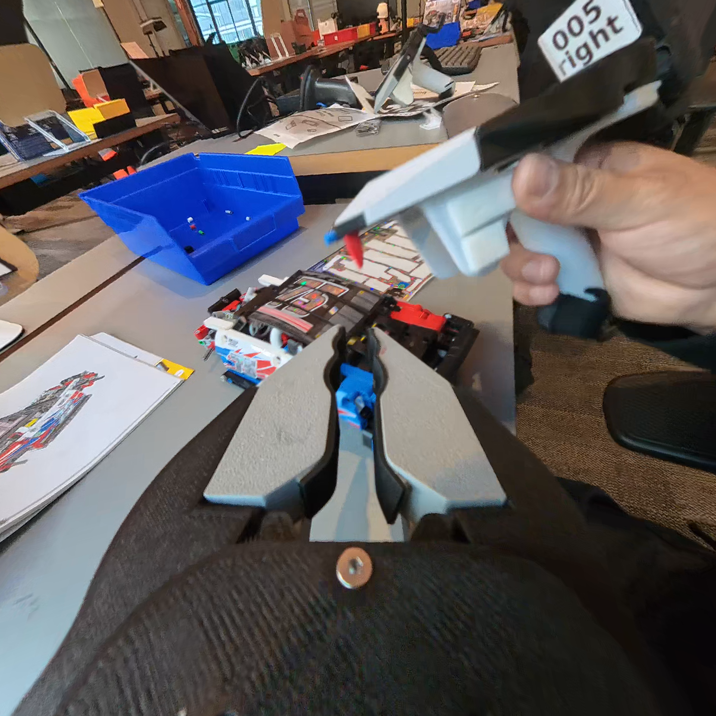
Q: Going by depth from the camera, is the point at 399,23 the nearer one relative to the point at 577,668? (Y/N)
A: N
Q: depth from camera for the point at 561,347
A: Around 1.099 m.
Q: Order the point at 199,332 and the point at 256,485 by distance to the camera: which is closest?
A: The point at 256,485, it seems.
Q: Guess how far the point at 255,183 is from the lens.
A: The depth is 0.510 m.
Q: How far does the point at 104,216 lie from the point of view of this shot?
A: The point at 104,216 sits about 0.484 m away.
